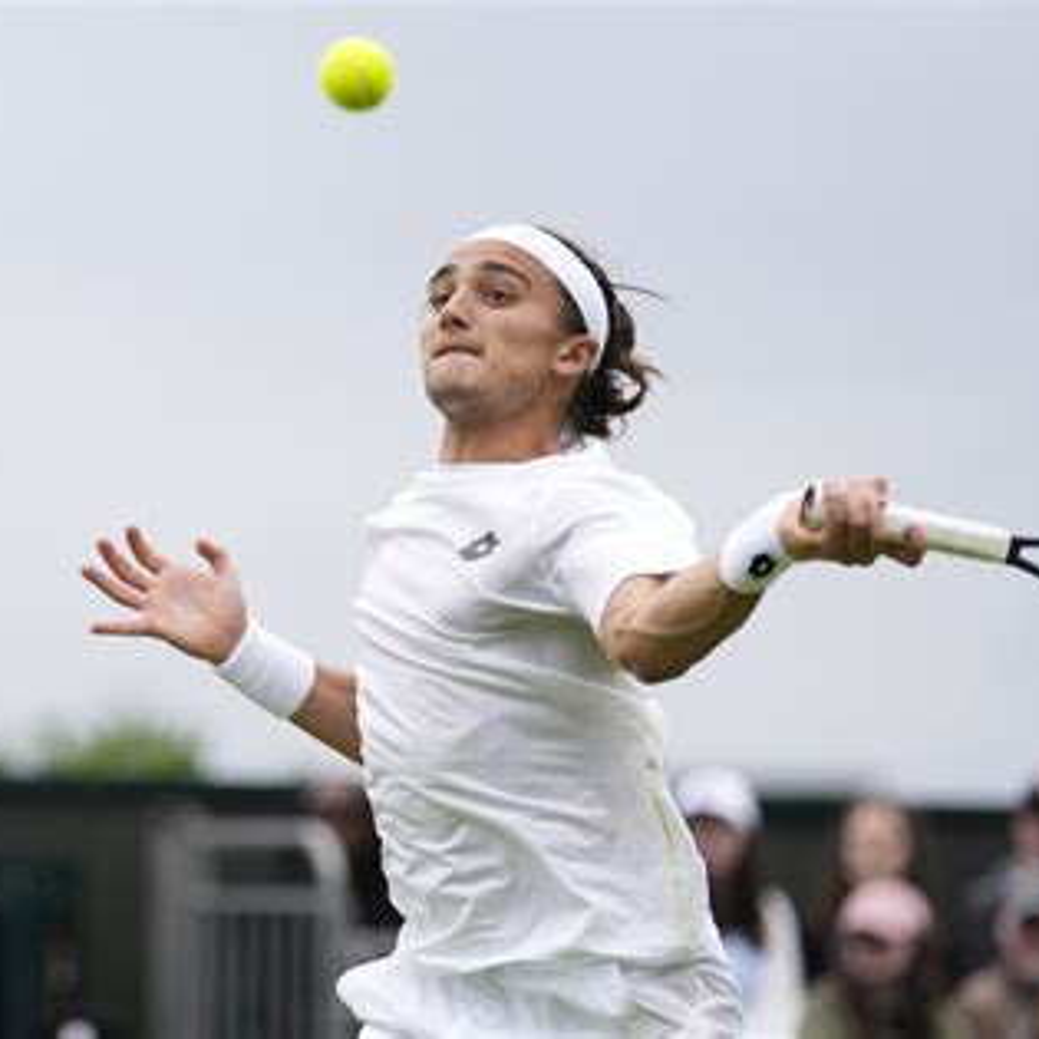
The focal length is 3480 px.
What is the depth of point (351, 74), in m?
8.312
